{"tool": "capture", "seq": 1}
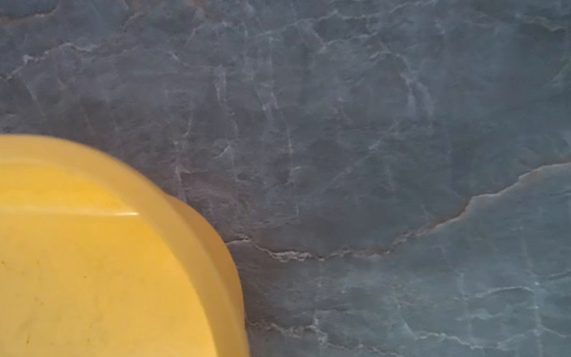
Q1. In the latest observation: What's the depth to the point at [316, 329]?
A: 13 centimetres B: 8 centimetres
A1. A

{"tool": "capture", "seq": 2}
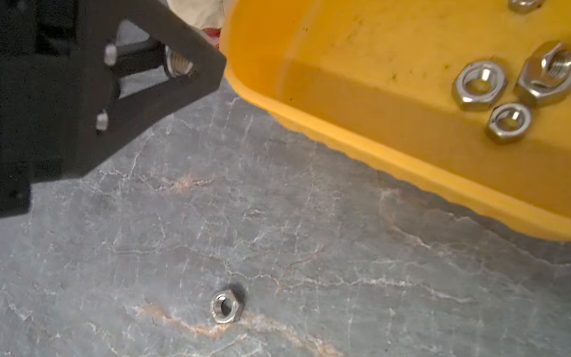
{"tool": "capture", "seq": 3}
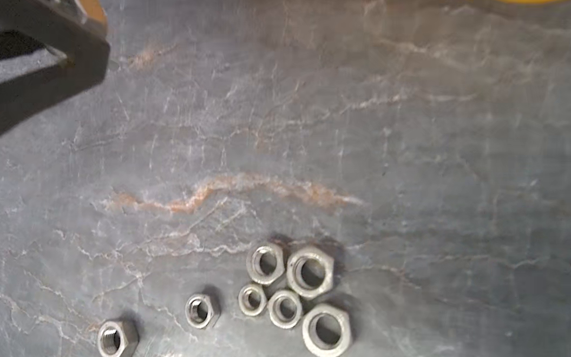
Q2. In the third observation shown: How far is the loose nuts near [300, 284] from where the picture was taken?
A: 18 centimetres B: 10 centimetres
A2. A

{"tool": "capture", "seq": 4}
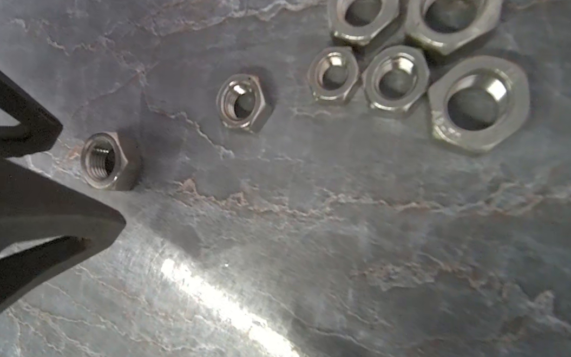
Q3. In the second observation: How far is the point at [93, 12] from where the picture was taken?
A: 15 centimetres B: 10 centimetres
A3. B

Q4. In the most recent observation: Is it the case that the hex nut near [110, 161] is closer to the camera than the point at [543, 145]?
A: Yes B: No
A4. B

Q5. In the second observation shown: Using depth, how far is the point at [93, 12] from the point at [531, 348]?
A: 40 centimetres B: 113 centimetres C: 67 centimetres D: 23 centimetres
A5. D

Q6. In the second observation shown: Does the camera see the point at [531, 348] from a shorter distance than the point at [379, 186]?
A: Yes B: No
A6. A

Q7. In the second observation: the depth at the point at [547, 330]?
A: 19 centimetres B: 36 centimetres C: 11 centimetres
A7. A

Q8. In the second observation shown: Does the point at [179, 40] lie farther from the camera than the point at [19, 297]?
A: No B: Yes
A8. A

